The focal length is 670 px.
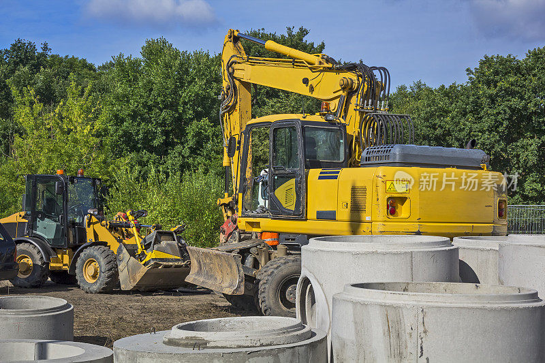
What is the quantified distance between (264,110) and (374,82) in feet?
78.8

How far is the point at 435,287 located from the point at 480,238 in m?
2.74

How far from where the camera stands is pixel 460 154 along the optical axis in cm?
1033

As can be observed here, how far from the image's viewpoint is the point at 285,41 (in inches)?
1767

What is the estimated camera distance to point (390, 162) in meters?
9.91

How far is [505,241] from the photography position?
24.2 feet

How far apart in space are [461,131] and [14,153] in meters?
20.1

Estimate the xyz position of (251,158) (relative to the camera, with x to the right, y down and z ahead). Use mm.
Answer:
(-369, -411, 11820)

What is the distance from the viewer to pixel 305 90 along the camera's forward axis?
44.0 feet

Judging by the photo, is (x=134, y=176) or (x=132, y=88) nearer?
(x=134, y=176)

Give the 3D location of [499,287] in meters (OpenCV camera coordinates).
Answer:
(1.75, 0.82, 5.13)

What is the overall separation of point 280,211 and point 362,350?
20.9 ft

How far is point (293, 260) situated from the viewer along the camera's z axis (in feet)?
32.4

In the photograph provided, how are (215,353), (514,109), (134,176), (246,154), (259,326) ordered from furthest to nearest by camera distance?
(514,109), (134,176), (246,154), (259,326), (215,353)

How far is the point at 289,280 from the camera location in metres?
9.83

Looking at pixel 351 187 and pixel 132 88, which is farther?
pixel 132 88

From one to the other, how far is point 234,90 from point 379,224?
5.98 meters

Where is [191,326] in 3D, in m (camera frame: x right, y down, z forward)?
(-0.58, 1.03, 4.73)

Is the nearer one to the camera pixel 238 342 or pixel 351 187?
pixel 238 342

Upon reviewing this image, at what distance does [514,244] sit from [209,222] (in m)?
15.5

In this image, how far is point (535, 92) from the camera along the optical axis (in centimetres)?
2898

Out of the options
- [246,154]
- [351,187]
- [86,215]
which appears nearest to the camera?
[351,187]

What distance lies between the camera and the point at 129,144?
3325cm
